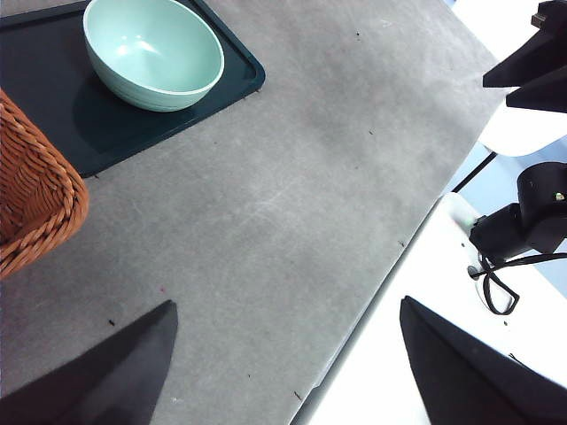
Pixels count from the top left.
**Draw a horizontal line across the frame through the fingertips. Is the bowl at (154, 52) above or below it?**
above

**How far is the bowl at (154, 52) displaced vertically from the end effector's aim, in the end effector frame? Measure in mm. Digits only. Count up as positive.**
+80

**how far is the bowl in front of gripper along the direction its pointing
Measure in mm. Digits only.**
340

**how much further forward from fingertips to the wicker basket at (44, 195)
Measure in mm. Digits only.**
148

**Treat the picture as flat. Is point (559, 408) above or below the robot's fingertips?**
below

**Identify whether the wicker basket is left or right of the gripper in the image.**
left

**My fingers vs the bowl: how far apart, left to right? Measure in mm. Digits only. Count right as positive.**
-140

